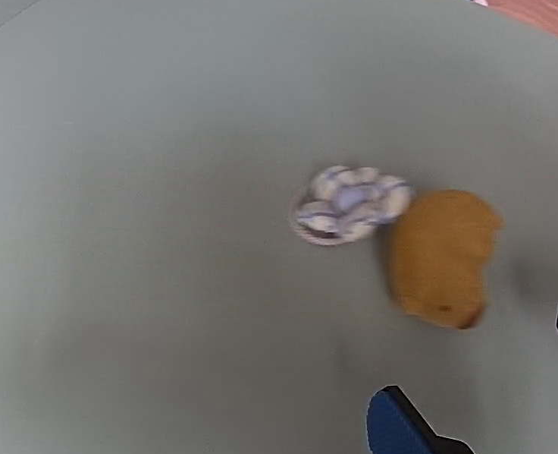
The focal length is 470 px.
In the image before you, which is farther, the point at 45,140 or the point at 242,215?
the point at 45,140

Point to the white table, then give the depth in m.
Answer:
[104,170], 0.184 m

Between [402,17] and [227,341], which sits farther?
[402,17]

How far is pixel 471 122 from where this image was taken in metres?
0.231

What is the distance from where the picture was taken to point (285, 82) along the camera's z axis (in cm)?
23.4

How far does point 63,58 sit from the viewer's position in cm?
24.2

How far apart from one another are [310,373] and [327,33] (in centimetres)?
21.6

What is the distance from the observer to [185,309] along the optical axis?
147mm

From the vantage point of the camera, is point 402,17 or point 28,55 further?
point 402,17

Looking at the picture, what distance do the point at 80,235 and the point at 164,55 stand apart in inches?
5.17

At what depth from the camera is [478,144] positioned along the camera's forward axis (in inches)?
8.63

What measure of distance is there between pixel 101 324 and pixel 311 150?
11.3 cm

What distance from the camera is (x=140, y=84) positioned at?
225 millimetres

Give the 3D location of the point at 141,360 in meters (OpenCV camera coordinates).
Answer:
(-0.041, 0.040, 0.134)

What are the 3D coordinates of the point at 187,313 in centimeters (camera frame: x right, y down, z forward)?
(-2.9, 2.8, 14.5)

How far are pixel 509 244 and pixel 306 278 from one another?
91mm

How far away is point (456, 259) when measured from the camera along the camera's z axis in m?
0.139

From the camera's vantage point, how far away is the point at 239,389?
13.1cm
